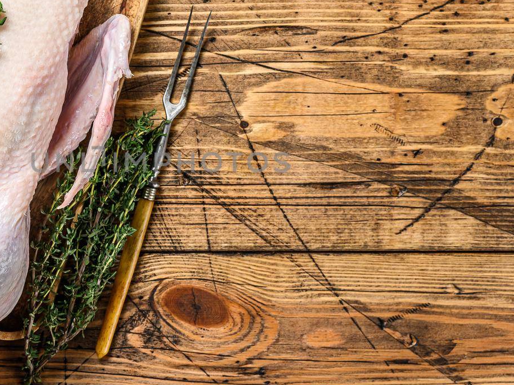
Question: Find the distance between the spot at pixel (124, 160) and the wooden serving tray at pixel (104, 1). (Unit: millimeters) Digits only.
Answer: 122

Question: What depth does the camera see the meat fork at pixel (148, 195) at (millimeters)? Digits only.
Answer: 591

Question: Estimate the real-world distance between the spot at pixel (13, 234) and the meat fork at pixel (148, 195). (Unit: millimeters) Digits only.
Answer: 123

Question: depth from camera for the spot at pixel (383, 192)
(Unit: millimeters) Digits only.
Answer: 613

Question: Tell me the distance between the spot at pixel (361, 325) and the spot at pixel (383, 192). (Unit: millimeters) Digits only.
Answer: 107

